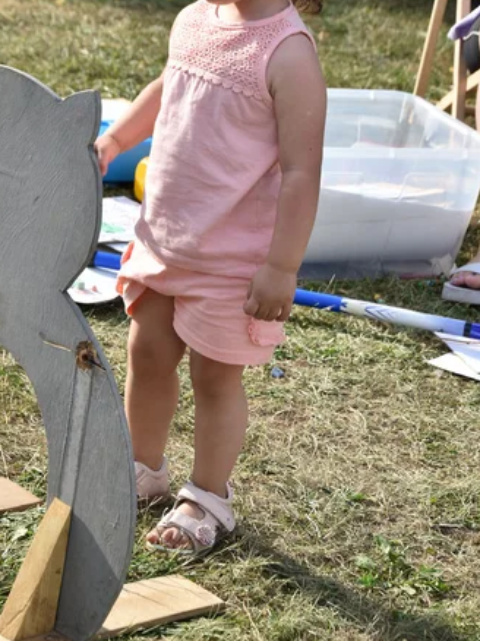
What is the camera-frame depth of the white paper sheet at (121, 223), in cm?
378.9
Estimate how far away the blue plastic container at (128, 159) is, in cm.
410.5
